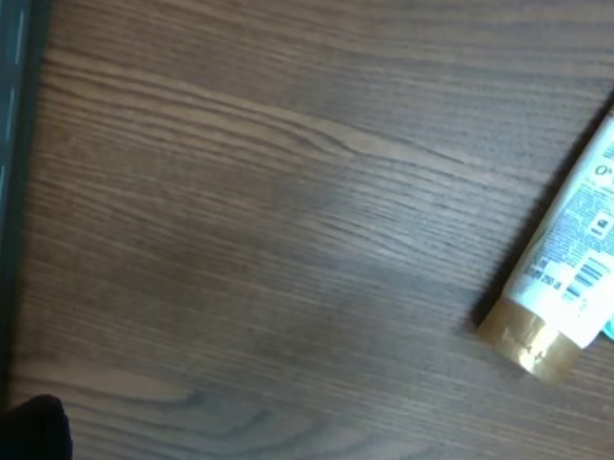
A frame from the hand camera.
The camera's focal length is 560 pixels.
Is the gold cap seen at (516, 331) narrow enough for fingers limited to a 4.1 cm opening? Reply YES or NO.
YES
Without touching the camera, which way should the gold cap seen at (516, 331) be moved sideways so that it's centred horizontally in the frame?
Left
